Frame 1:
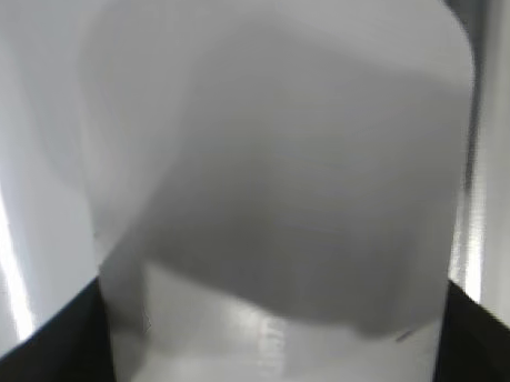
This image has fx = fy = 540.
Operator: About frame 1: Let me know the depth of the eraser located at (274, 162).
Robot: 0.087 metres
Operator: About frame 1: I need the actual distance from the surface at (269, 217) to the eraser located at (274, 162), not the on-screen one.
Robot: 0.010 metres
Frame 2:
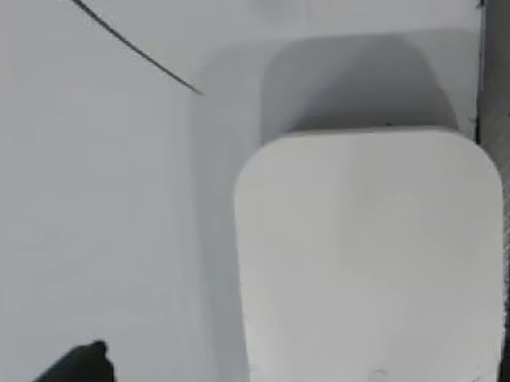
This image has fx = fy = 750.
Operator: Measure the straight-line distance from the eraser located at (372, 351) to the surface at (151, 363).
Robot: 0.071 metres
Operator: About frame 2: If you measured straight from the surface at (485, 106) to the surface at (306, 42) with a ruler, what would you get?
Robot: 0.047 metres
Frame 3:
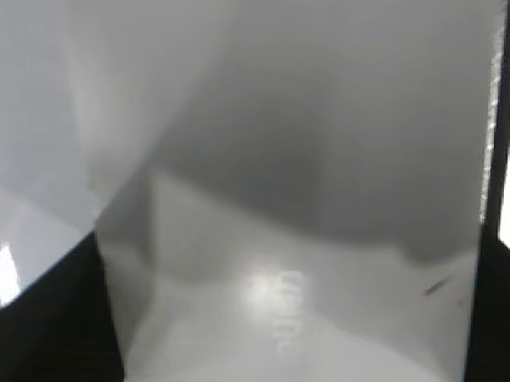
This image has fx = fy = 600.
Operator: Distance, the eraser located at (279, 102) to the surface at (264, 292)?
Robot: 0.033 metres
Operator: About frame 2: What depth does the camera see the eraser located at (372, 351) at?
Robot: 0.189 metres
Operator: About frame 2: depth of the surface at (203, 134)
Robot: 0.198 metres
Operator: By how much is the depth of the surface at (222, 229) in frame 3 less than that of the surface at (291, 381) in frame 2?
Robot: 0.101 metres
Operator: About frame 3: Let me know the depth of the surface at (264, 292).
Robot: 0.100 metres
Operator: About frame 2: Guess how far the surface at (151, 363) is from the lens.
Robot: 0.224 metres
